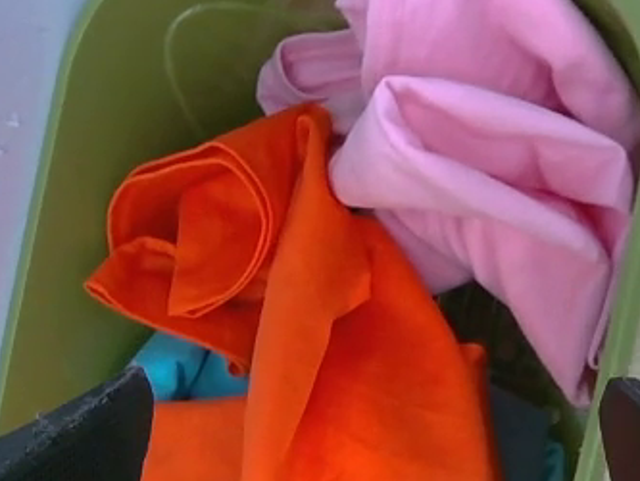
Give the lateral move that would center the gripper on the bin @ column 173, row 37.
Answer:
Left: 10.7 cm.
How close are the fingertips to the pink cloth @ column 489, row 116, distance-wise?
Answer:
Approximately 13.7 cm.
How far is the bin in front of your fingers, counting only the gripper's forward direction?
Answer:
Approximately 25.7 cm.
